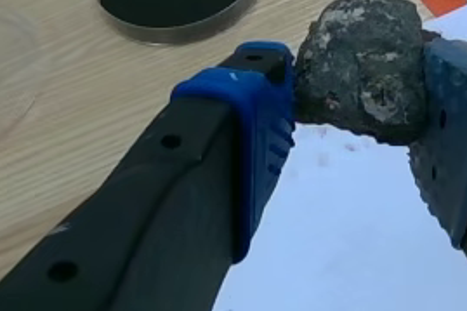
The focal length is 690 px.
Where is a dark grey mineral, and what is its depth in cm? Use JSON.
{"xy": [360, 61], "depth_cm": 13.6}
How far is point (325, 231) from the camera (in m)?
0.270
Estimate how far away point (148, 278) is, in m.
0.083
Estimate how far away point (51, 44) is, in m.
0.343
